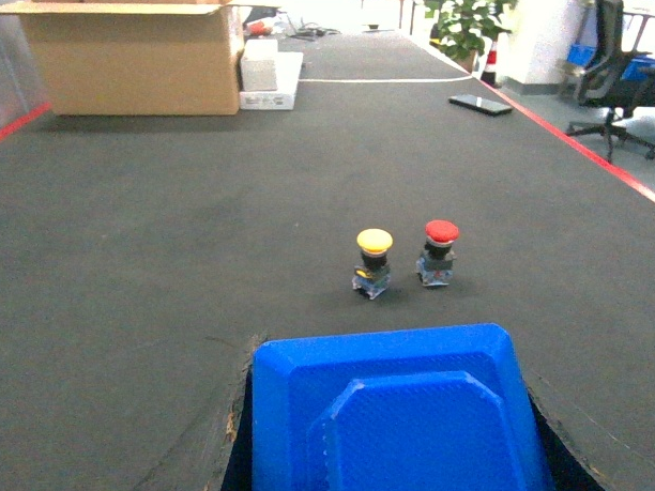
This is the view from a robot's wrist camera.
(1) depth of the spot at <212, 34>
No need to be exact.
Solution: 99 cm.
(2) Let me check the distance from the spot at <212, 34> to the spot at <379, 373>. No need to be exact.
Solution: 109 cm.
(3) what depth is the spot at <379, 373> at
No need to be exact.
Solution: 7 cm.
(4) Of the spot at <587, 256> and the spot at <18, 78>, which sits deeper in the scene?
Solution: The spot at <18, 78>.
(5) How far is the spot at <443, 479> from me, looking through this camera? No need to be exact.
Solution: 6 cm.
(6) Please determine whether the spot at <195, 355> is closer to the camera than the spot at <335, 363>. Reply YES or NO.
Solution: NO.
